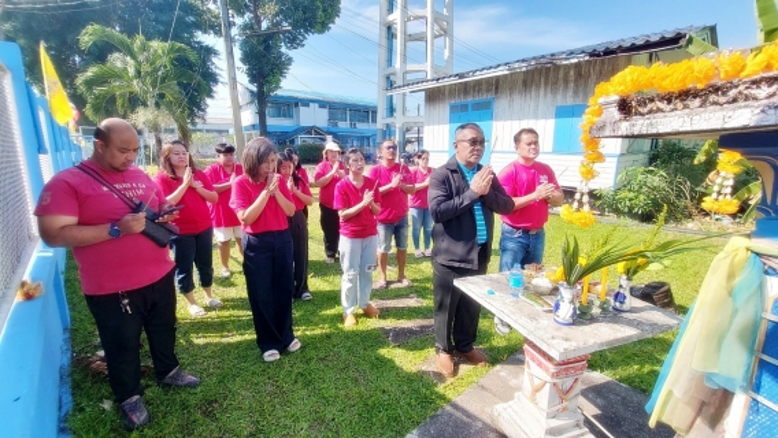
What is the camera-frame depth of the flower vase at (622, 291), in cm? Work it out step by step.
Edge pixels: (623, 274), (620, 311)
True size parallel to the image plane: about 22.3 cm
Size in the image = sqrt((623 - 620)^2 + (311 - 274)^2) = 37 px
Focal length: about 360 px
Depth = focal length * true size / size in the image = 360 * 22.3 / 37 = 217.0 cm
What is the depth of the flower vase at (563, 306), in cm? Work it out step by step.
Edge pixels: (565, 282), (563, 325)
True size parallel to the image plane: about 23.4 cm
Size in the image = sqrt((565 - 563)^2 + (325 - 282)^2) = 43 px
Depth = focal length * true size / size in the image = 360 * 23.4 / 43 = 195.9 cm
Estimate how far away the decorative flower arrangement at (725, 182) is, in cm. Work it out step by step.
Edge pixels: (739, 152), (716, 215)
True size parallel to the image plane: about 36.0 cm
Size in the image = sqrt((739 - 716)^2 + (215 - 152)^2) = 67 px
Depth = focal length * true size / size in the image = 360 * 36.0 / 67 = 193.4 cm
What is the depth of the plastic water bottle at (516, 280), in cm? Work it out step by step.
Edge pixels: (517, 264), (517, 297)
True size parallel to the image plane: about 22.5 cm
Size in the image = 297 - 264 = 33 px
Depth = focal length * true size / size in the image = 360 * 22.5 / 33 = 245.5 cm
